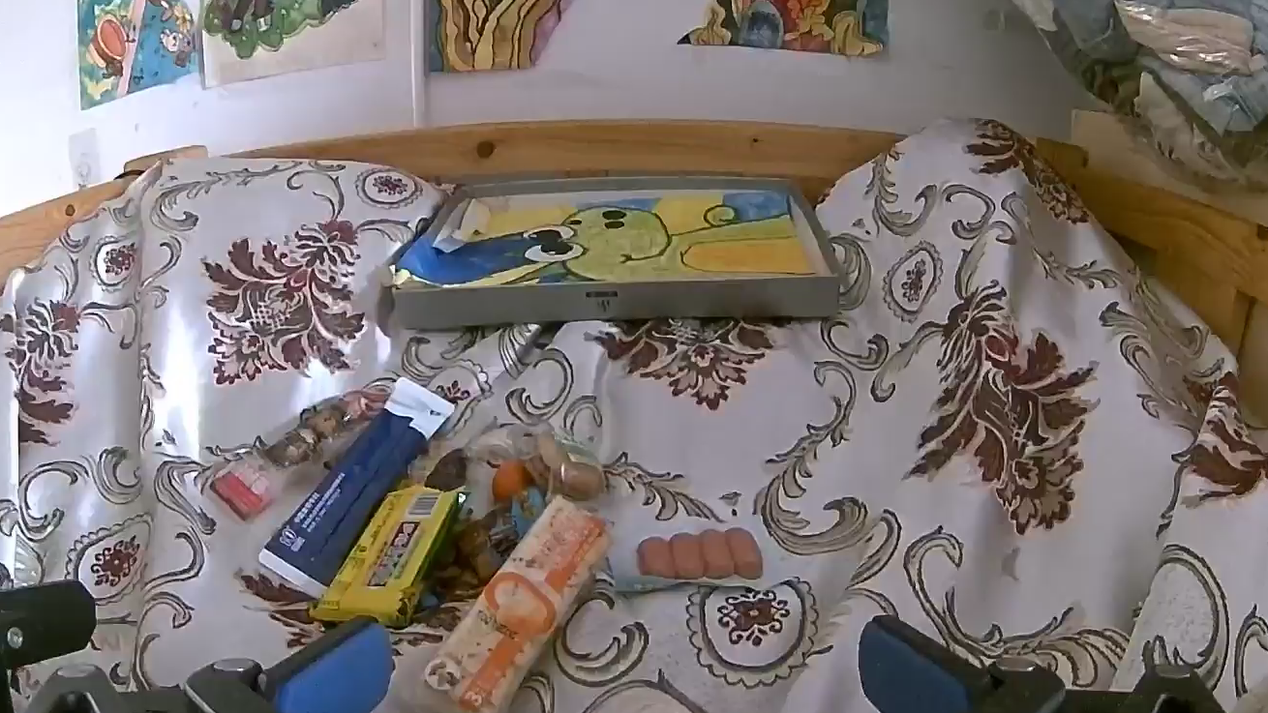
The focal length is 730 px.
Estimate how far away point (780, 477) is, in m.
0.436
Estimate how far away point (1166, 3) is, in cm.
33.5
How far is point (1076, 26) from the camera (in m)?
0.441
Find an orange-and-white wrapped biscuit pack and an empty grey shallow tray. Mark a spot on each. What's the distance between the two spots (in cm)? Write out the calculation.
Orange-and-white wrapped biscuit pack: pixel (515, 613), depth ~ 30.1 cm
Empty grey shallow tray: pixel (618, 303), depth ~ 53.1 cm
Difference in the image plane ~ 18.3 cm
Depth difference = 53.1 - 30.1 = 23.0 cm
Total distance = sqrt(difference in the image plane**2 + depth difference**2) = sqrt(18.3**2 + 23.0**2) = 29.4 cm
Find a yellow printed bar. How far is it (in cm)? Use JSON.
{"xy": [389, 555], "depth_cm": 36.0}
